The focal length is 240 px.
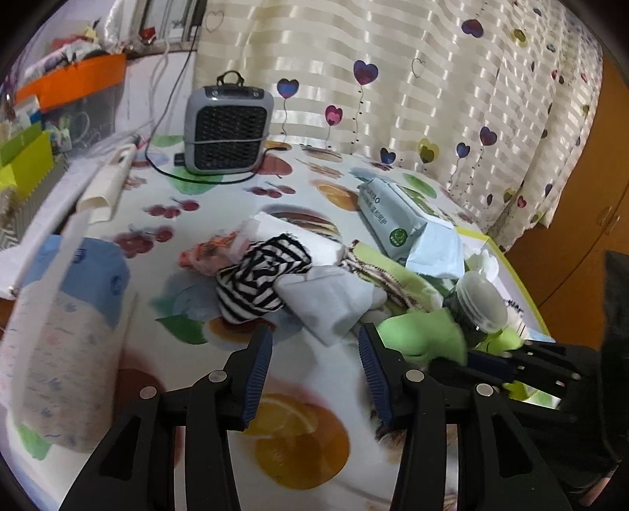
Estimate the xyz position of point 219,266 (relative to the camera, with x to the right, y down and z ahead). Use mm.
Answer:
(-74, -1, 181)

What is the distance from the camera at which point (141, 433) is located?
4.5cm

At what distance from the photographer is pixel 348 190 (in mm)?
389

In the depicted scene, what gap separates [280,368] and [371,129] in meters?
0.590

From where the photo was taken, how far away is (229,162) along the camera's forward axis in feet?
1.008

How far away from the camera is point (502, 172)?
0.634 m

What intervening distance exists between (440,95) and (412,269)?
0.550 meters

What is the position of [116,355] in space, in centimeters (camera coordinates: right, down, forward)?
(-14.1, 6.3, 12.2)

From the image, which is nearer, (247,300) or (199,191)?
(247,300)

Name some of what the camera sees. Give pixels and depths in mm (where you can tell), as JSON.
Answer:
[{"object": "tissue pack", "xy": [67, 326]}, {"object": "pale grey folded cloth", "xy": [330, 299], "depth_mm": 169}, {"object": "green patterned towel", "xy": [393, 275], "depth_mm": 212}, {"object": "black-and-white striped cloth", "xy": [256, 283], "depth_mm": 182}, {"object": "grey heater", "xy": [228, 130], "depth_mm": 266}, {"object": "wipes pack", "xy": [389, 220], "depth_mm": 286}]

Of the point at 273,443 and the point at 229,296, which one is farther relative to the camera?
the point at 229,296

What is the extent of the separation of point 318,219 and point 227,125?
0.574ft

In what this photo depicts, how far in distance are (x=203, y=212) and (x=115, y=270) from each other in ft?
0.493

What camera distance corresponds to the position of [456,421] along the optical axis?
0.062 meters

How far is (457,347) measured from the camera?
13.0 cm

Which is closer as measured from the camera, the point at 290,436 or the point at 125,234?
the point at 290,436

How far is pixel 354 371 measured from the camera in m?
0.180

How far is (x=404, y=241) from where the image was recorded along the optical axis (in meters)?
0.263
